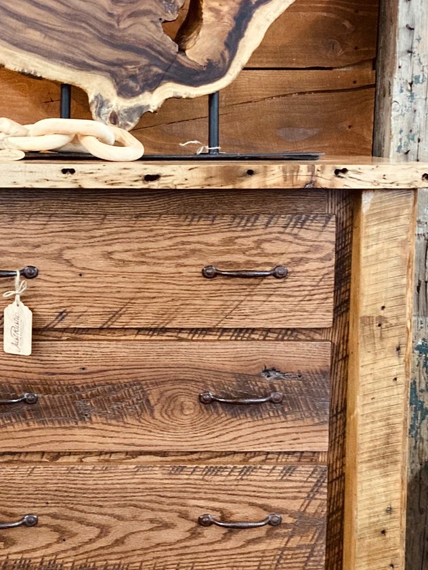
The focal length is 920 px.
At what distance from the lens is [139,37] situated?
5.03 ft

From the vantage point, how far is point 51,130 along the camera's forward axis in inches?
54.3

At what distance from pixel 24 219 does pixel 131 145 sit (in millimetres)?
201

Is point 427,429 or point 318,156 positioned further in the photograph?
point 427,429

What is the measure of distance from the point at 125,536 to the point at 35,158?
1.99 ft

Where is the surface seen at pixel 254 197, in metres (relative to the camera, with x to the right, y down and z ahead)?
(0.06, -0.13, 1.33)

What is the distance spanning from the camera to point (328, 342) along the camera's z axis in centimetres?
138

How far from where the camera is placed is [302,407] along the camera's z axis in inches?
54.7

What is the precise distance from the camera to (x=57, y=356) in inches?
52.4

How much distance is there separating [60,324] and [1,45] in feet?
1.68

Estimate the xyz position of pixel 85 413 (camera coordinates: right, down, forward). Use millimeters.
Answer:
(-189, 190, 1349)

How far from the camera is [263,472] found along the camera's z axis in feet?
4.58

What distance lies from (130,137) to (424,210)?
2.19 ft

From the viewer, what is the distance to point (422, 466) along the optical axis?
1.85 metres

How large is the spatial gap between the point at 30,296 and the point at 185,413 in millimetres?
286

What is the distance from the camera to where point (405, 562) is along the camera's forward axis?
5.81 feet

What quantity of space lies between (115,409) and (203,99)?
72cm

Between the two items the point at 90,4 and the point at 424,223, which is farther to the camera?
the point at 424,223

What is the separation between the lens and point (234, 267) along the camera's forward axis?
4.41ft

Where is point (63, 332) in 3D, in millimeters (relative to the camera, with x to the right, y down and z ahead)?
(-220, 69, 1329)

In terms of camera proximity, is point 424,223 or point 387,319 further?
point 424,223
